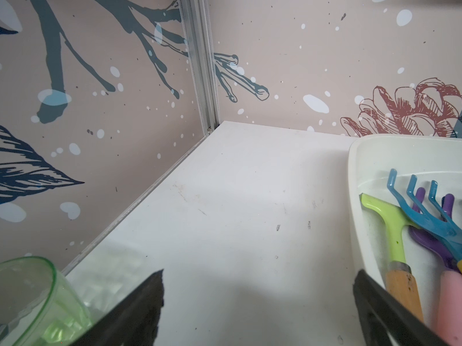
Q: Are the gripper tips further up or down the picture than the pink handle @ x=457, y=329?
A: Up
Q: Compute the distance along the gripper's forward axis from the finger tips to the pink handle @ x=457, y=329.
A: 1.7 centimetres
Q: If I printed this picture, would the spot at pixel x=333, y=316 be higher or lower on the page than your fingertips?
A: Lower
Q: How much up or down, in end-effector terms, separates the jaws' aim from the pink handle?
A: 8.0 centimetres down
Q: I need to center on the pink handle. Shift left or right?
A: Right
